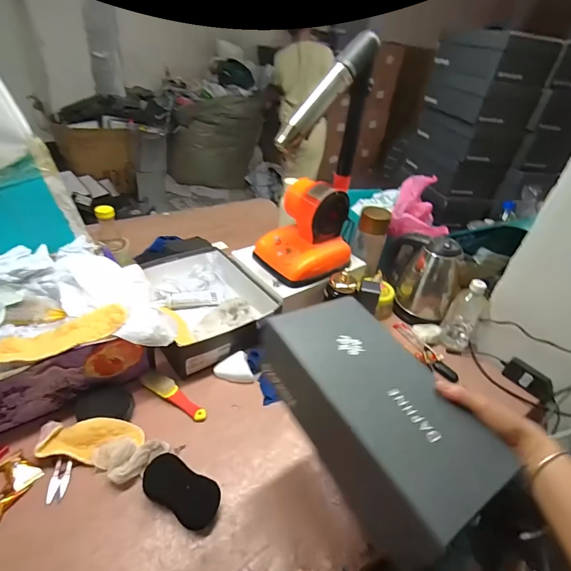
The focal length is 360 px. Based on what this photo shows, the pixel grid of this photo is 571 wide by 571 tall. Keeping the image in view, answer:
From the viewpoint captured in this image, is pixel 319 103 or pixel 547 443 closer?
pixel 547 443

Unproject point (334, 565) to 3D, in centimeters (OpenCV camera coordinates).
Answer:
(7.1, 40.1, 51.8)

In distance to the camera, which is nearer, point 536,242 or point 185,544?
point 185,544

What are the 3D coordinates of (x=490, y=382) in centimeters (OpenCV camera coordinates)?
(47.2, 22.3, 83.2)

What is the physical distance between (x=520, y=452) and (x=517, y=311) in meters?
0.476

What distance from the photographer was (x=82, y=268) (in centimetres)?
70.8

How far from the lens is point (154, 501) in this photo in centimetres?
55.7

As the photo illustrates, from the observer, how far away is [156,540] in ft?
1.697

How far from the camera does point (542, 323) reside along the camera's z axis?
2.447 feet

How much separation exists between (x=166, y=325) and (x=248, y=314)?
0.222 m

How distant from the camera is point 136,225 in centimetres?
126.0

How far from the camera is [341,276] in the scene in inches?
33.75

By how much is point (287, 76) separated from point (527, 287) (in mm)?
2115

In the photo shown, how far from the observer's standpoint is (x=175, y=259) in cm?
97.8

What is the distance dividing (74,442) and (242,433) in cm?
28.1

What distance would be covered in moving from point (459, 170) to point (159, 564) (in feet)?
3.983

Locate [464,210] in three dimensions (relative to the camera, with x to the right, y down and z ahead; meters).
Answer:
(0.605, -0.253, 1.221)

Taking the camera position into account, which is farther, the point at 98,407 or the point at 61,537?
the point at 98,407

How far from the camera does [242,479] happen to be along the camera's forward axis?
0.601 m

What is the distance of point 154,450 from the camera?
60.4 cm

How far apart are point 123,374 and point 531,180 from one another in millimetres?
1223

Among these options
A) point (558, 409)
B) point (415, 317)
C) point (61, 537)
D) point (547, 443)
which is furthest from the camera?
point (415, 317)

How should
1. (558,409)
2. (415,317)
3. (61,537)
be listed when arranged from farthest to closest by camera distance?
(415,317), (558,409), (61,537)
